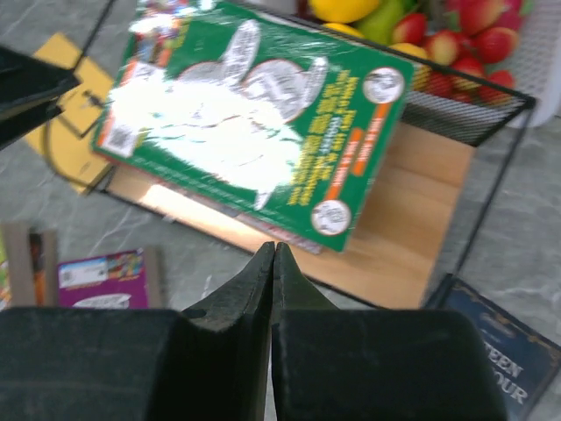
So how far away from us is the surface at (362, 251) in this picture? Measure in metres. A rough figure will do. 0.28 m.
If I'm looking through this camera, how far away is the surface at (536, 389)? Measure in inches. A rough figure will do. 15 in.
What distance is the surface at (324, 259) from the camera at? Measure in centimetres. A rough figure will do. 28 cm.
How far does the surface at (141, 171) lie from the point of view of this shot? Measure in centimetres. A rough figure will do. 25 cm.
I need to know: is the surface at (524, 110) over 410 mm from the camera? No.
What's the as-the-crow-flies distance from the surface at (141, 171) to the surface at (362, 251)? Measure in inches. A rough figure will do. 7 in.
